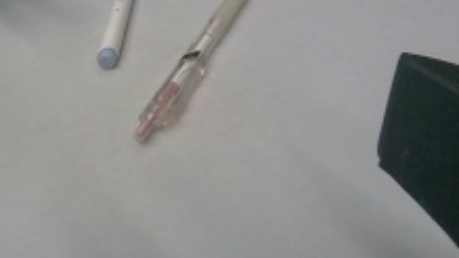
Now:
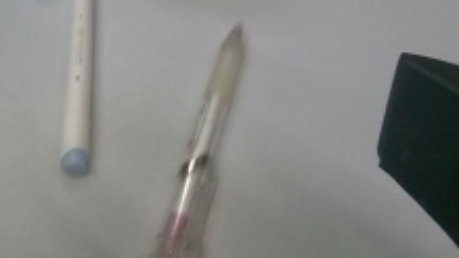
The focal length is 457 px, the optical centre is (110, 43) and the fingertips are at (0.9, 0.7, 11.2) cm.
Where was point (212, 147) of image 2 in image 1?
[207, 51]
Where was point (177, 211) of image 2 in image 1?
[172, 81]
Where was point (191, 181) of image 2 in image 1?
[186, 66]
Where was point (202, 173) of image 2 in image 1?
[195, 62]
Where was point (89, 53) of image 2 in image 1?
out of view
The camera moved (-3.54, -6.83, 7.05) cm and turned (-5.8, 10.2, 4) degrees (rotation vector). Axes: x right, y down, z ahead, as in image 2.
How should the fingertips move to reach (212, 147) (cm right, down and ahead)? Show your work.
Match in image 1: (207, 51)
Lens distortion: small
With the camera's turn undone = (207, 51) rotated by (5.8, -10.2, -4) degrees = (123, 1)
Shift in y = 1 - 147 = -146 px
Pixels from centre = 1 - 43 = -42 px
Depth = (focal length * move down - pixels from centre * move ahead) / shift = (457 * (-6.83) - (-42) * 7.05) / (-146) = (-3121.31 - (-296.1)) / (-146) = -2825.21 / (-146) = 19.4 cm
Right of the camera = (x - centre x) * depth / focal length = (212 - 110) * 19.4 / 457 = 4.3 cm
Down from the camera = (y - centre y) * depth / focal length = (147 - 43) * 19.4 / 457 = 4.4 cm
From the fingertips = (right, down, depth) - fingertips = (4.3, 4.4, 19.4) - (0.9, 0.7, 11.2) = (3.4, 3.7, 8.2) cm
If I closed now, would that point be between the fingertips? no
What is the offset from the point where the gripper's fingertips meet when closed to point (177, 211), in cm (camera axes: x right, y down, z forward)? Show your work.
Match in image 1: (172, 81)
Lens distortion: small
With the camera's turn undone = (172, 81) rotated by (5.8, -10.2, -4) degrees = (91, 33)
Shift in y = 33 - 211 = -178 px
Pixels from centre = 33 - 43 = -10 px
Depth = (focal length * move down - pixels from centre * move ahead) / shift = (457 * (-6.83) - (-10) * 7.05) / (-178) = (-3121.31 - (-70.5)) / (-178) = -3050.81 / (-178) = 17.1 cm
Right of the camera = (x - centre x) * depth / focal length = (177 - 110) * 17.1 / 457 = 2.5 cm
Down from the camera = (y - centre y) * depth / focal length = (211 - 43) * 17.1 / 457 = 6.3 cm
From the fingertips = (right, down, depth) - fingertips = (2.5, 6.3, 17.1) - (0.9, 0.7, 11.2) = (1.6, 5.6, 5.9) cm
If I closed now, would that point be between the fingertips? no
